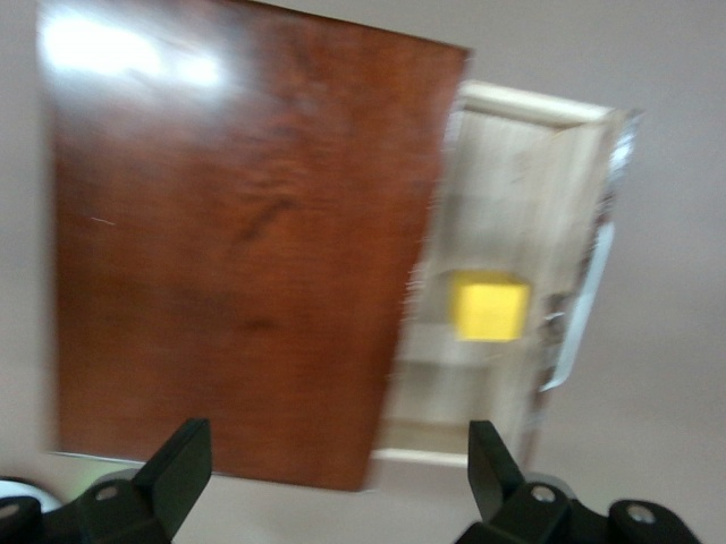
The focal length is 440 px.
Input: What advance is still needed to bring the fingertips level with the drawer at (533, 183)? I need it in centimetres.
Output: Something like 24.8 cm.
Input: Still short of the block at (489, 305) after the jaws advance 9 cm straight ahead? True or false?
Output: true
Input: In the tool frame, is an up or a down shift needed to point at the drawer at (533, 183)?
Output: Shift up.
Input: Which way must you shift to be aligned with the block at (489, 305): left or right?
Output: Right, judging by the image.
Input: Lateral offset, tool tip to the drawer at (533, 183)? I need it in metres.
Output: About 0.162 m to the right, I think.
